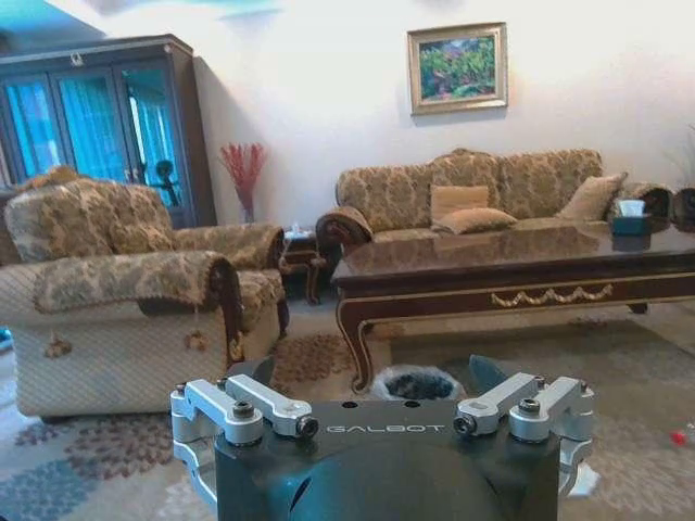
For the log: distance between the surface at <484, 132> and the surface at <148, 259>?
About 3.01 metres apart.
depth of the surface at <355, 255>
That's 2.11 metres.
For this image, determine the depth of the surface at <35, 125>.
About 3.45 metres.
